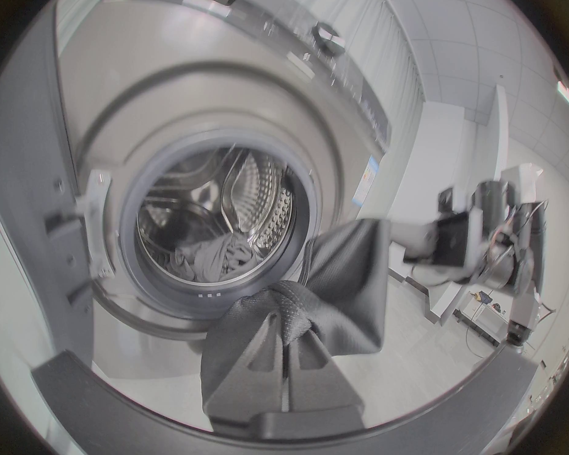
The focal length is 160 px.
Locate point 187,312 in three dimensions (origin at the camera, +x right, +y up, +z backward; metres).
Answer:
(-0.170, -0.150, -0.232)

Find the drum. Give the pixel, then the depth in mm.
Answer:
(233,194), 485 mm

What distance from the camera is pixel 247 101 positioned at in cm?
15.4

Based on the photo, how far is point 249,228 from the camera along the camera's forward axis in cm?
56.8

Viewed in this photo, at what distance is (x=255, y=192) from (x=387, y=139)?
43.4 cm

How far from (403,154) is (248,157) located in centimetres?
221.8

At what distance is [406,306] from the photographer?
1.313 meters

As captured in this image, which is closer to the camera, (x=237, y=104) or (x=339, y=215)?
(x=237, y=104)

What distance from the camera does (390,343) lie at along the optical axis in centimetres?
74.9

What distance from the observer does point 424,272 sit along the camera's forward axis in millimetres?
1904

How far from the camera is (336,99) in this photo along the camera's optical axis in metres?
0.199

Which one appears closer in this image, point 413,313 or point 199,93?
point 199,93

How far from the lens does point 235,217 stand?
526 mm

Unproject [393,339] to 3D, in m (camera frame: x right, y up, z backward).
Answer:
(0.731, -0.747, -0.792)

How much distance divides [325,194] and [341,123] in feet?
0.439

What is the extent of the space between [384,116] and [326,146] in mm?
217

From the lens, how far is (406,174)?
6.462 feet

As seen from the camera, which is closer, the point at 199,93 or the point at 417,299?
the point at 199,93
